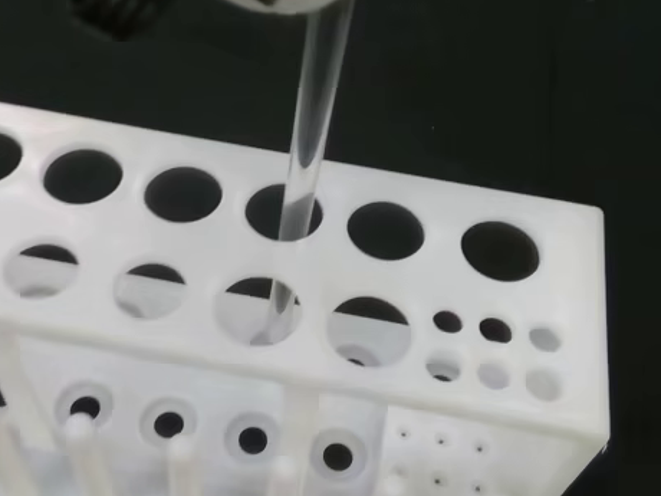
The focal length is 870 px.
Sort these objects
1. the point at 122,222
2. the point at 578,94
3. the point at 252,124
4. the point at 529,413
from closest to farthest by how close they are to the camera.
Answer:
1. the point at 529,413
2. the point at 122,222
3. the point at 252,124
4. the point at 578,94

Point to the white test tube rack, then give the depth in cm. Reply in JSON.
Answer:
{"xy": [411, 378], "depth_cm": 21.2}

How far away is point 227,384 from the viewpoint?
11.79 inches

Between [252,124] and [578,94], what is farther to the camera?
[578,94]

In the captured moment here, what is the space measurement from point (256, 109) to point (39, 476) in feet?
0.59

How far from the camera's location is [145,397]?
0.29 metres

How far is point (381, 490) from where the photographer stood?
221 millimetres

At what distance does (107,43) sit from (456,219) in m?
0.22

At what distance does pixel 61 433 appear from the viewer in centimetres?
28.5

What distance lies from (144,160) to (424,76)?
19.3 cm

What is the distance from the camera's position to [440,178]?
370 millimetres

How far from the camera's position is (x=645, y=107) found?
0.41m

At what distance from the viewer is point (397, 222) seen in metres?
0.35

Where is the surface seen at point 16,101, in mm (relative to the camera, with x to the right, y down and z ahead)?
(-134, -63, 372)

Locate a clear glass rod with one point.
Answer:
(311, 118)

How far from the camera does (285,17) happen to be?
0.42 meters

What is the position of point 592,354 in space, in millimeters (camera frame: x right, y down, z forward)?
(65, 27, 222)

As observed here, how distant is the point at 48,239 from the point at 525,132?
23.2 centimetres

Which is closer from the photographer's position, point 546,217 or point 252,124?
point 546,217
